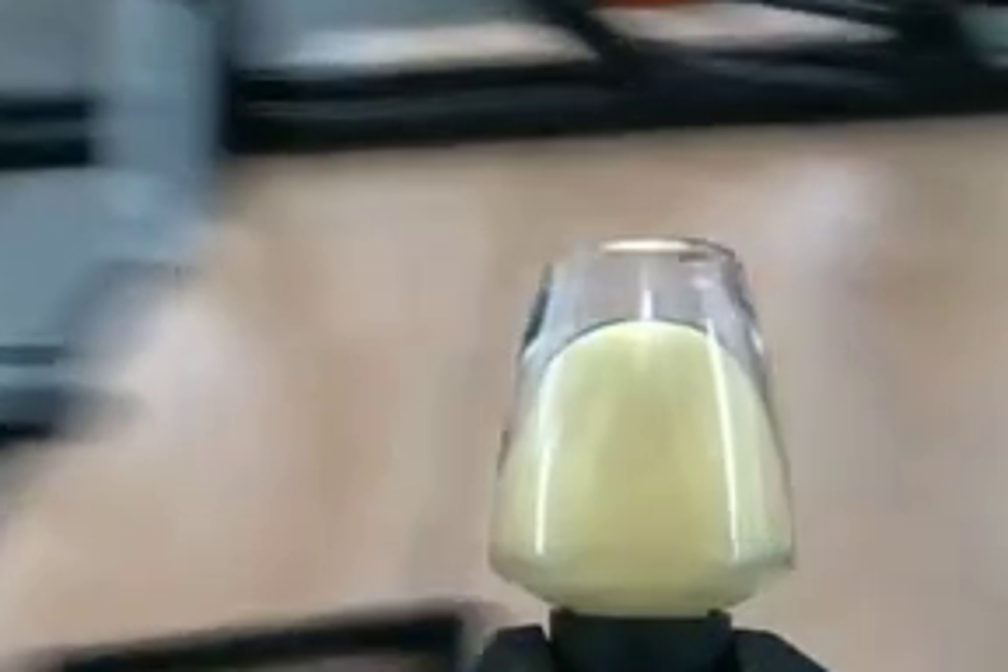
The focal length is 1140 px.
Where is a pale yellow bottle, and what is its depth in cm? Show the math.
Pixel: (638, 530)
Opposite edges: (512, 427), (775, 427)
Apparent span = 775 - 512 = 263 px
Physical span ≈ 2.3 cm
Distance from the camera = focal length · physical span / apparent span = 1140 · 2.3 / 263 = 10.0 cm
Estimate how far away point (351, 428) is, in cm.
40.8
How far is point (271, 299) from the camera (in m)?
0.49
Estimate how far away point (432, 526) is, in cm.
36.1
